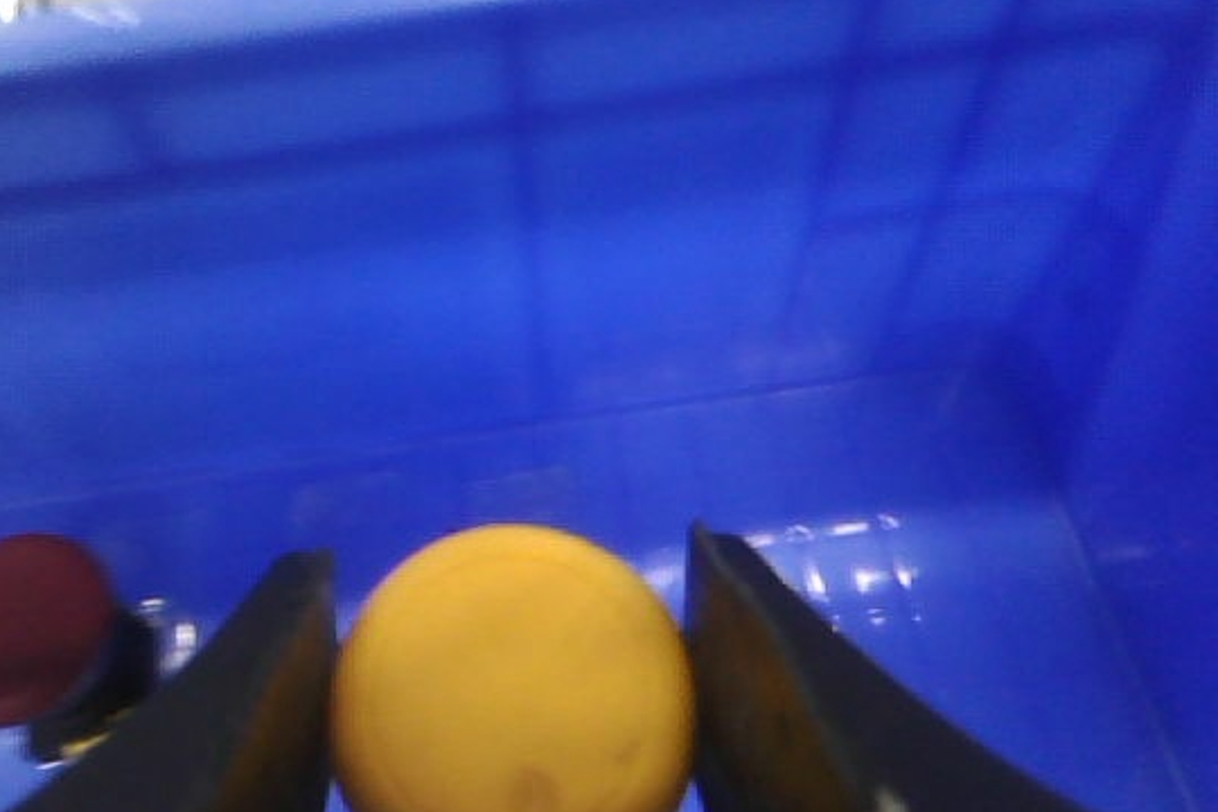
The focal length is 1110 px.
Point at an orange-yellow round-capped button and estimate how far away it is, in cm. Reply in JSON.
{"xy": [513, 716], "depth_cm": 10.7}
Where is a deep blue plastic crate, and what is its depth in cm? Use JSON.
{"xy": [783, 219], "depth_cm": 25.1}
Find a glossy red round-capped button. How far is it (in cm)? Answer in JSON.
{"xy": [23, 619], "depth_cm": 22.7}
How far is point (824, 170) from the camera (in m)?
0.24
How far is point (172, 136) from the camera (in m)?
0.21
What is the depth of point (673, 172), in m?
0.23
